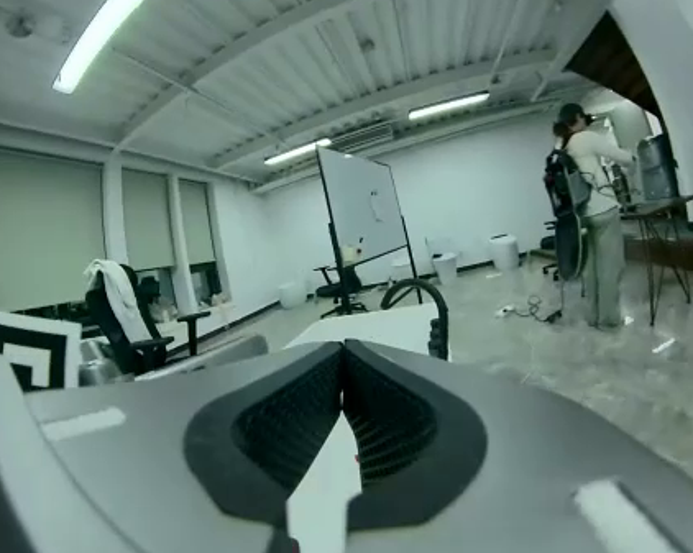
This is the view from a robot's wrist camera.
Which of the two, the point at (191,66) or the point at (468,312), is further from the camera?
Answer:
The point at (468,312).
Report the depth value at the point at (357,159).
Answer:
6ft.
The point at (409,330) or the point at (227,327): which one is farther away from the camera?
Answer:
The point at (227,327).
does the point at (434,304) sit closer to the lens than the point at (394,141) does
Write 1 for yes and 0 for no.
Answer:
1
